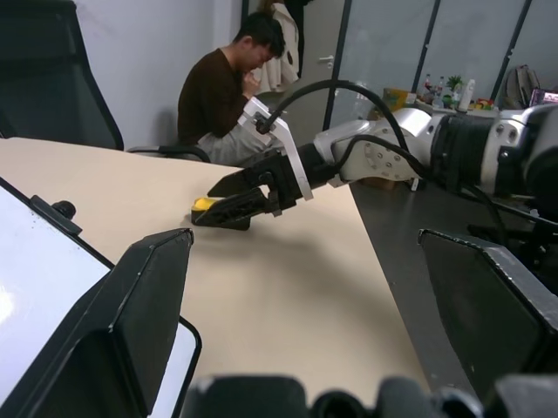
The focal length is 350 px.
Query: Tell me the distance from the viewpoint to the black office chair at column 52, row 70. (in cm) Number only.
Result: 88.5
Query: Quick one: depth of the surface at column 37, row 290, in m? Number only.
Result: 0.178
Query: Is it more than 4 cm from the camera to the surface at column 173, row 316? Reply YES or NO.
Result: YES
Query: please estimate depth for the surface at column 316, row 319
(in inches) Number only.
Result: 11.2
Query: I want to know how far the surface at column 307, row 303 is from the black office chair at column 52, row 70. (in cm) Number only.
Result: 95.7
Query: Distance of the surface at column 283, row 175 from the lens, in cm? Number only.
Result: 34.7
